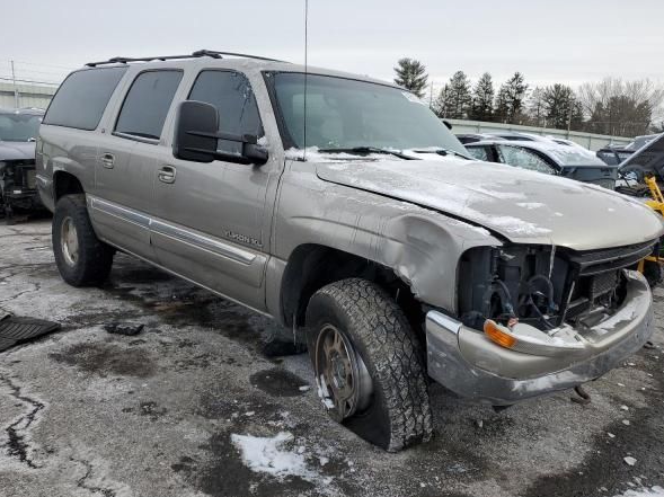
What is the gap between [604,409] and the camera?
328 centimetres

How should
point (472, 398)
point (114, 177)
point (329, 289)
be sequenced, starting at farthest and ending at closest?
point (114, 177) → point (329, 289) → point (472, 398)

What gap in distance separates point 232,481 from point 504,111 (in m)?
62.3

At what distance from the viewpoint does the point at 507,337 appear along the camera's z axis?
2139 mm

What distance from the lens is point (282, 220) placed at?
9.85 ft

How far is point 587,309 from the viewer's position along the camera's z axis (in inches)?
102

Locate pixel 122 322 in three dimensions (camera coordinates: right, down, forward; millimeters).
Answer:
(-1593, 565, 4363)

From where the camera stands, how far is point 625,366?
391 cm

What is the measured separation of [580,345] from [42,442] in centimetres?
246

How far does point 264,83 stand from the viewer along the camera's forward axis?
3.35 meters

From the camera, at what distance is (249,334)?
4.25 m

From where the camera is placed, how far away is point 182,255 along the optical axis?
3.81 metres

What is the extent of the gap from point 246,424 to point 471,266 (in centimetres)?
147

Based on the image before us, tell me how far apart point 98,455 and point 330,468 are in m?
1.06

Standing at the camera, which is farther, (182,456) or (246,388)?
(246,388)

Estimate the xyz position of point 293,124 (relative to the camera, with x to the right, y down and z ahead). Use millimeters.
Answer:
(-217, -705, 3241)

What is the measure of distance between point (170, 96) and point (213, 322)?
172 centimetres

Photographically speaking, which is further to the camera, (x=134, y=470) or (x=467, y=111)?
(x=467, y=111)

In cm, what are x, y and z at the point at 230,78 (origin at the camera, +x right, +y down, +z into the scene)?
(-64, -107, 358)

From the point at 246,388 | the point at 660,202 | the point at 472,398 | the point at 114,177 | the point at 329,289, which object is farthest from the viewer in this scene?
the point at 660,202

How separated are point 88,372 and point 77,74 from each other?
126 inches

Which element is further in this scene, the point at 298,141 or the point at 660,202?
the point at 660,202

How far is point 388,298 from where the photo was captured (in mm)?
2658
